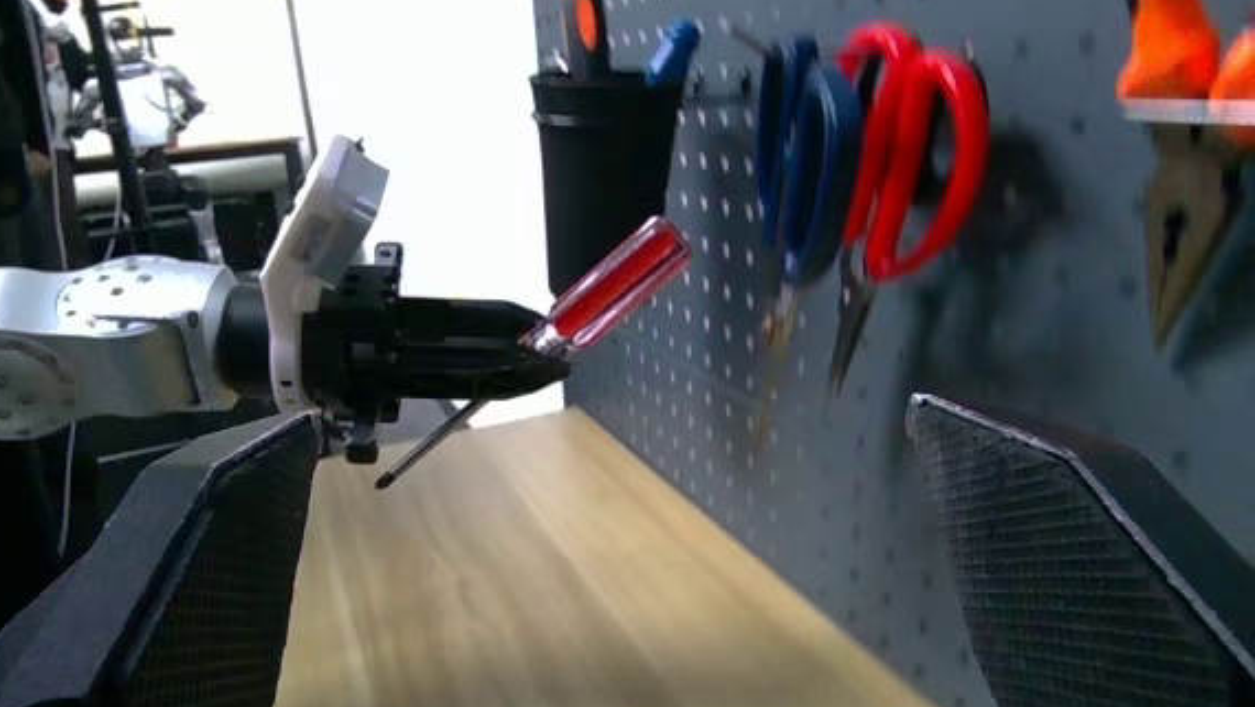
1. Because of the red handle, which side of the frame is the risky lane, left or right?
Right
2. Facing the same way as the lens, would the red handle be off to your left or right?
Right
